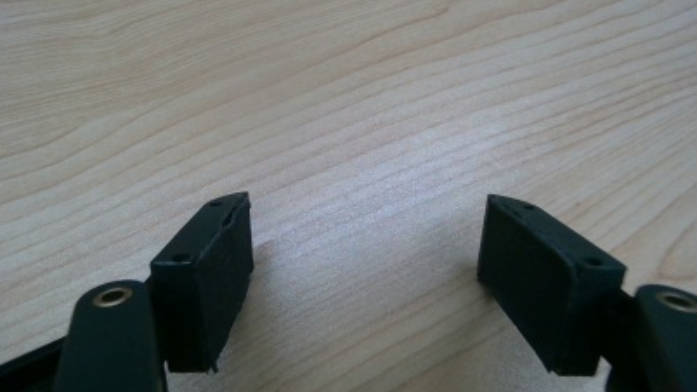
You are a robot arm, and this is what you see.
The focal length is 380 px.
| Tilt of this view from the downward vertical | 31° |
